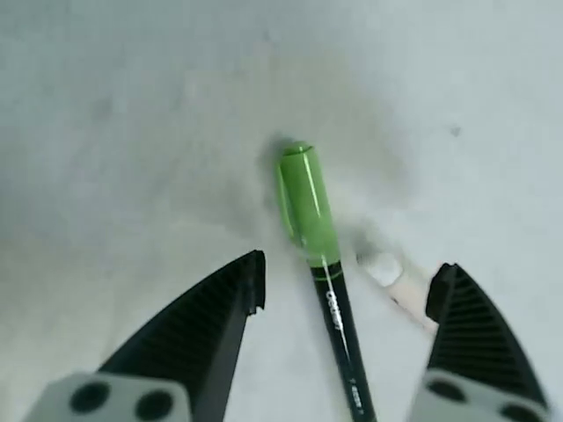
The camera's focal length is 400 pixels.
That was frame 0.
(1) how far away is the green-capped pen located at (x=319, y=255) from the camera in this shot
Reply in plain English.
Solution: Close to 0.140 m.
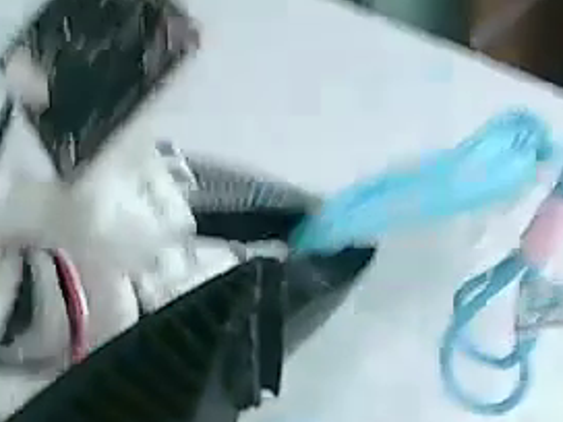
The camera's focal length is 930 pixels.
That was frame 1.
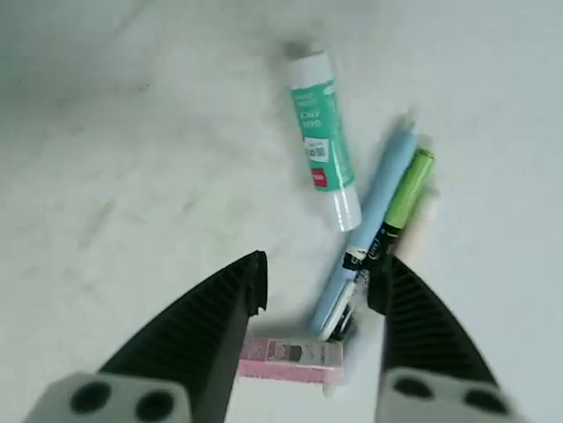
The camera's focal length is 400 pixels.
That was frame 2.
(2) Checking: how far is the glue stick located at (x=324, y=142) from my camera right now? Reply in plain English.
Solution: Depth: 0.180 m.
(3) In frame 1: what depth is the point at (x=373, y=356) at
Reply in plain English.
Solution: It's 0.481 m away.
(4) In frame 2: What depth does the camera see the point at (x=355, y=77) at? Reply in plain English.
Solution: Depth: 0.190 m.
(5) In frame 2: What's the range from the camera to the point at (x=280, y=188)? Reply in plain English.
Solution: Close to 0.202 m.
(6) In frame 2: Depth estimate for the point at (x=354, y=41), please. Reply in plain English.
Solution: It's 0.185 m away.
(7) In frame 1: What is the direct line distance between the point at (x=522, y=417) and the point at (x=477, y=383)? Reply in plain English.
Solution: Roughly 0.027 m.
